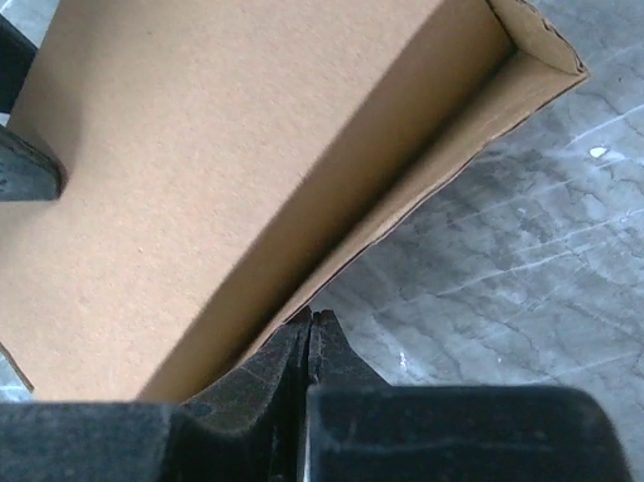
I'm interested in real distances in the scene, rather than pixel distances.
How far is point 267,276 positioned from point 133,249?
3.7cm

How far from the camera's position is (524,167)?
0.460 feet

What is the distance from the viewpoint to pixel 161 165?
0.421ft

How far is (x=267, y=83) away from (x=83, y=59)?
0.196 ft

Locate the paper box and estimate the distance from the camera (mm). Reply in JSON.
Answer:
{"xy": [222, 149], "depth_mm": 119}

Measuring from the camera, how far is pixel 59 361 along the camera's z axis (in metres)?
0.156

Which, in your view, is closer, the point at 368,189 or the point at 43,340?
the point at 368,189

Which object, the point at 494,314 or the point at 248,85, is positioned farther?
the point at 494,314

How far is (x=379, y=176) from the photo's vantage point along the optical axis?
0.130 metres

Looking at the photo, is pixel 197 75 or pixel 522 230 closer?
pixel 197 75

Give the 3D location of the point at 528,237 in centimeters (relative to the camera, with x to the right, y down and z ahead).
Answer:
(6.0, -0.1, 14.2)

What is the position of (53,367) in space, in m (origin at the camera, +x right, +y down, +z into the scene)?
(-0.086, 0.041, 0.158)

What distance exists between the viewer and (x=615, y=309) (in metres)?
0.134

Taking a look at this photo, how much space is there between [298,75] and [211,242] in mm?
45

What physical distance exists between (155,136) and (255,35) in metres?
0.037

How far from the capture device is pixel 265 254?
124 mm

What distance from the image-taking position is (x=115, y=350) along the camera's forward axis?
0.144m

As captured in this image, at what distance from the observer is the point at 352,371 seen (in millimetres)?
96
